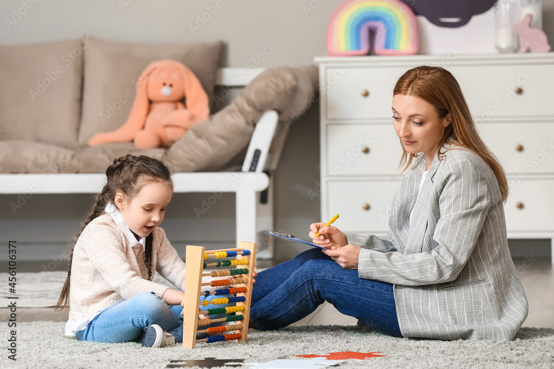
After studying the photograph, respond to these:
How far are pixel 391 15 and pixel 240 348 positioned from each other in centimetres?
178

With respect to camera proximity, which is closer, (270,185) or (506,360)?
(506,360)

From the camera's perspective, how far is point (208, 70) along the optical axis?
2500mm

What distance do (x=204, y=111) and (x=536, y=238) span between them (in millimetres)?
1585

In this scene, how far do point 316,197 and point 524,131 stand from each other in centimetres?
95

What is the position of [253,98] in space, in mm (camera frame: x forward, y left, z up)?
(2025, 87, 319)

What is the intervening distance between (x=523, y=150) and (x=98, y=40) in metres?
1.92

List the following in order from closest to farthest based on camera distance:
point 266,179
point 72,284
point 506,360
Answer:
point 506,360 → point 72,284 → point 266,179

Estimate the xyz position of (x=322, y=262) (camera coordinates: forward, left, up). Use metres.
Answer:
(1.08, -0.09, -0.15)

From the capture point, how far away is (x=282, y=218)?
103 inches

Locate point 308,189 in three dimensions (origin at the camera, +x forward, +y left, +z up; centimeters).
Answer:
(262, -15, -2)

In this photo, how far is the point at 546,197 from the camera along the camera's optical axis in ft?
7.09

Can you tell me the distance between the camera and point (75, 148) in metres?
2.33

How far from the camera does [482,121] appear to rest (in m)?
2.18

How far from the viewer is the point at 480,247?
3.34ft

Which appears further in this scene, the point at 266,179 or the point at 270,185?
the point at 270,185

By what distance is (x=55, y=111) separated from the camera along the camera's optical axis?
2457 millimetres

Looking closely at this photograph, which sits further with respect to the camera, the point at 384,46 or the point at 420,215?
the point at 384,46

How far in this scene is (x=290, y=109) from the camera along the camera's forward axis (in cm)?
216

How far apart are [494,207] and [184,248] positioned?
5.58 ft

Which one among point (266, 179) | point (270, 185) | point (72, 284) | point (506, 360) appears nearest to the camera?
point (506, 360)

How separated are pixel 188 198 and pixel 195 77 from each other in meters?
0.56

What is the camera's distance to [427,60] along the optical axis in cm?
219
